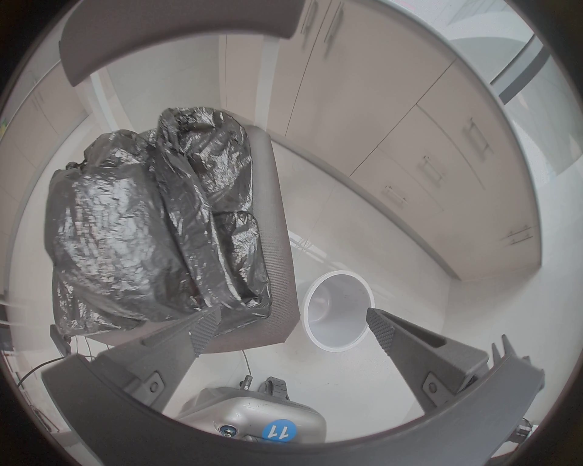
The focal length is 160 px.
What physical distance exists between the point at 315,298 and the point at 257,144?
595 millimetres

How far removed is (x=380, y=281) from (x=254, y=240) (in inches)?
31.42

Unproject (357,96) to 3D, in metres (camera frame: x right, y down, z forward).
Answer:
(0.228, -0.478, 0.407)

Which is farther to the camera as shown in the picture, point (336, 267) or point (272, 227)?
point (336, 267)

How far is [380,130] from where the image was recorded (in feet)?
1.544

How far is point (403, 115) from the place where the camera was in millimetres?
378

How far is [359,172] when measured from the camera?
0.692 meters

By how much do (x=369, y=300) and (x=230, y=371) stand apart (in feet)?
1.954

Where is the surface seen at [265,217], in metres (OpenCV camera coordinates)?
(-0.036, -0.023, 0.213)

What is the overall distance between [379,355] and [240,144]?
1030 millimetres

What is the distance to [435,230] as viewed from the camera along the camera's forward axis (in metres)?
0.678

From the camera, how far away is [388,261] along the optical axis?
79.4cm

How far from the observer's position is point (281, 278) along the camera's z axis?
0.197 m

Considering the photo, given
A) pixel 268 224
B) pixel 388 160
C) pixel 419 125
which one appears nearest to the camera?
pixel 268 224

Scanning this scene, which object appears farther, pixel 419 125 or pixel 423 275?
pixel 423 275

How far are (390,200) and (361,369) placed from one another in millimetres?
871

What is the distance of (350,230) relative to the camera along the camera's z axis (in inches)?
30.94

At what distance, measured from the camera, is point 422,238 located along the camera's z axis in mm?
840

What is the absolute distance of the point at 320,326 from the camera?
542 mm

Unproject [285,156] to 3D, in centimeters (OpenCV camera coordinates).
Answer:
(-3.6, -43.9, 82.4)

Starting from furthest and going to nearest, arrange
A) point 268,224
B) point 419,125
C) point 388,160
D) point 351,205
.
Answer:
point 351,205 → point 388,160 → point 419,125 → point 268,224

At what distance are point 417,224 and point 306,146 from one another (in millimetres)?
737
